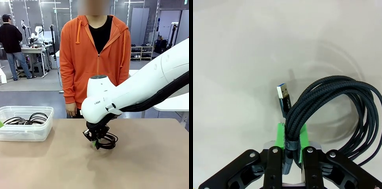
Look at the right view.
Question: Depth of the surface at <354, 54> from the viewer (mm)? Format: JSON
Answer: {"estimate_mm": 154}

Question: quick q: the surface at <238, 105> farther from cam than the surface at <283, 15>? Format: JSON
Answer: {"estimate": true}

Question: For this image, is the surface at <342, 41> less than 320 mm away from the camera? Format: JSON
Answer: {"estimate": true}

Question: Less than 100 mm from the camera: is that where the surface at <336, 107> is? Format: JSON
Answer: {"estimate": false}

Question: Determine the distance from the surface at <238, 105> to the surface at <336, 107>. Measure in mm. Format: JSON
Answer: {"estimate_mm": 124}

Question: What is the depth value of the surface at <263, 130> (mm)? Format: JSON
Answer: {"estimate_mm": 188}

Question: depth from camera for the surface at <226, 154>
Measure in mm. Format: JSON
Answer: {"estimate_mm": 206}

